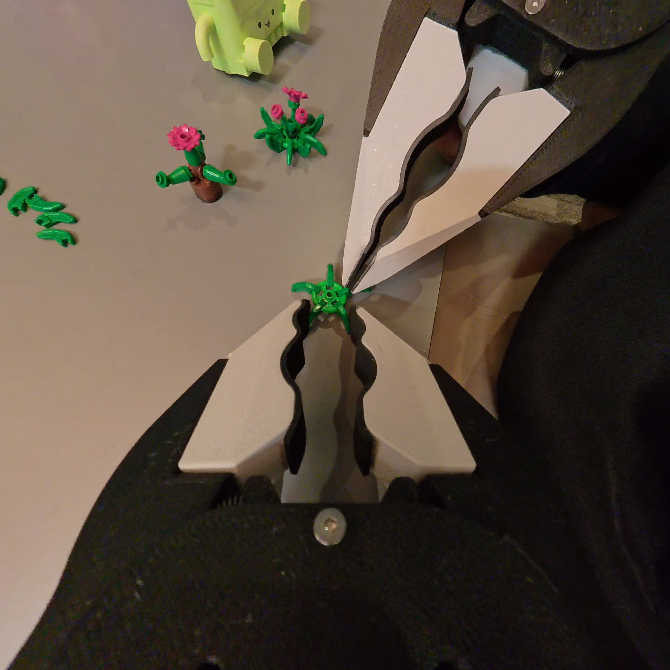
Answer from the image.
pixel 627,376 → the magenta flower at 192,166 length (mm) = 239
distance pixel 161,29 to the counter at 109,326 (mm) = 222
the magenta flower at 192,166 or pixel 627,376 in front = pixel 627,376
